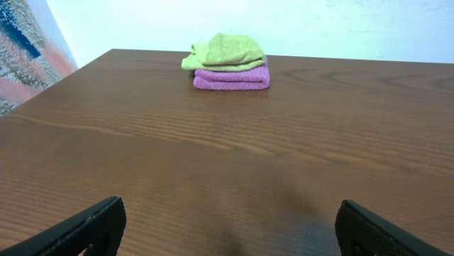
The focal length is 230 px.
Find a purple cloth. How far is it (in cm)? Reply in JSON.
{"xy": [251, 79], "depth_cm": 45.8}
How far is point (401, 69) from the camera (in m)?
0.505
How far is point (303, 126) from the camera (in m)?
0.373
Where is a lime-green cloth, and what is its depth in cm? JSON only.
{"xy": [232, 52], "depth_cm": 47.6}
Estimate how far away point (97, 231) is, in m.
0.077
